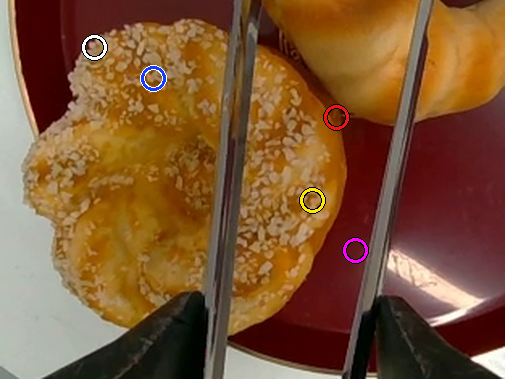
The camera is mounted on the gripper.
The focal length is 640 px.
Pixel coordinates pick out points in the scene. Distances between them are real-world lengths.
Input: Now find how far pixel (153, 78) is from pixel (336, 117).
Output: 7cm
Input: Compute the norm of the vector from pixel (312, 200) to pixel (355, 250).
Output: 9cm
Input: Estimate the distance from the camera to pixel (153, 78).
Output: 23cm
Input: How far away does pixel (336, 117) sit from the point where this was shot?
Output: 25cm
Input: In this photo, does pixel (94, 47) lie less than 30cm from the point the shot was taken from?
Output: Yep
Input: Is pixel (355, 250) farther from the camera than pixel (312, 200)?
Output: Yep
